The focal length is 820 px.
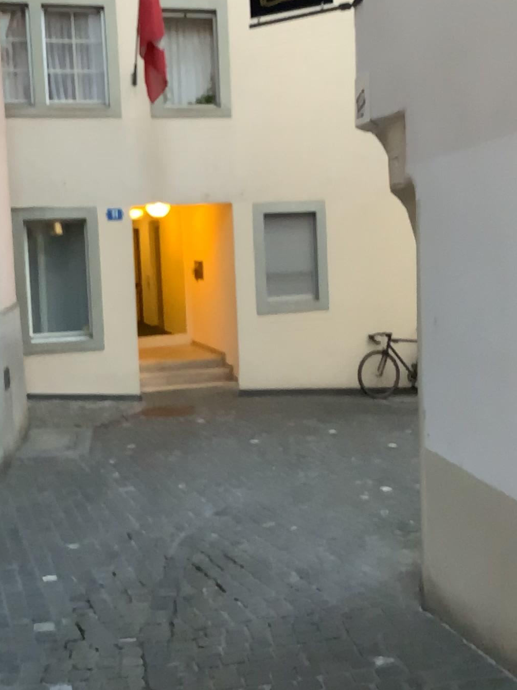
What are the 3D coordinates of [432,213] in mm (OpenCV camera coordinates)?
(751, -565, 3555)

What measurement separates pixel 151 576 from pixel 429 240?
227 centimetres

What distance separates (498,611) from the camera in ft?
10.6

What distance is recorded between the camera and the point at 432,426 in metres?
3.58

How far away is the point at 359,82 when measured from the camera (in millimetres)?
4237

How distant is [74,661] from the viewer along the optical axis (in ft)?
11.2

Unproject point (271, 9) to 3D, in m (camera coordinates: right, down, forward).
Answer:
(0.07, -1.88, 4.50)

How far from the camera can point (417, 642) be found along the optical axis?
344 cm

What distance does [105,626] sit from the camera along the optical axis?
3764mm

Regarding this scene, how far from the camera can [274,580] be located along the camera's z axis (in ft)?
14.1

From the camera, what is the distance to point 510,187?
2906mm

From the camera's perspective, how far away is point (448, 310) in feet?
11.3

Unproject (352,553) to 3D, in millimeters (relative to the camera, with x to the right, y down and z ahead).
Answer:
(512, 1140, 4673)
